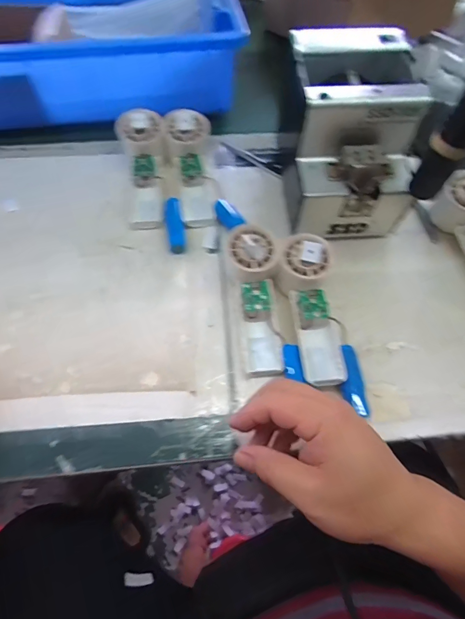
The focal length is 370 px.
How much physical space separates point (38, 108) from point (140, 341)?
1.202ft

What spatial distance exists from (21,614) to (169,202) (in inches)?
20.43

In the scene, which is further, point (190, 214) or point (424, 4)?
point (424, 4)

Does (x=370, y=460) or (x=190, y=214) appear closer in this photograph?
(x=370, y=460)

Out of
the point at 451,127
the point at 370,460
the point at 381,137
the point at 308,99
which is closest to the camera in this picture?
the point at 370,460

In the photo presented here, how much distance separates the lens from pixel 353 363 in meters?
0.365

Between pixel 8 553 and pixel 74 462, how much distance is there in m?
0.231

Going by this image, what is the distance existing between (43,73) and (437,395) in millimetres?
606

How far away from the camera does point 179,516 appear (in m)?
0.943

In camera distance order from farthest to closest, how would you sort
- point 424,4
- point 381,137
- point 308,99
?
point 424,4 > point 381,137 > point 308,99

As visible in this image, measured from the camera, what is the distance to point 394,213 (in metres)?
0.428

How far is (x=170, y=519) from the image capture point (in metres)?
0.945

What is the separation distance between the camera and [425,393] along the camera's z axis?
1.200 ft

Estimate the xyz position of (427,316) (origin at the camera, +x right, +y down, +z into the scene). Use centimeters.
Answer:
(21.5, 0.8, 40.2)

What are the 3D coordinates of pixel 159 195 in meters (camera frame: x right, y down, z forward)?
(-0.093, -0.145, 0.465)

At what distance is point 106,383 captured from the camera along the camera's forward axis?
378mm

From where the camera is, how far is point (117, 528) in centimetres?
90.4

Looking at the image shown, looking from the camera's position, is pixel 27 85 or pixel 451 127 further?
pixel 27 85

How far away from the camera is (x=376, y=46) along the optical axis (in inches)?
15.44

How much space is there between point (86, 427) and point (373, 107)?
419mm

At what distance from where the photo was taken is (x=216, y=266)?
43.8cm

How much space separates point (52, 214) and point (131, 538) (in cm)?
79.3

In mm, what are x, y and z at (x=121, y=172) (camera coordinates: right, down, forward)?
(-150, -186, 494)
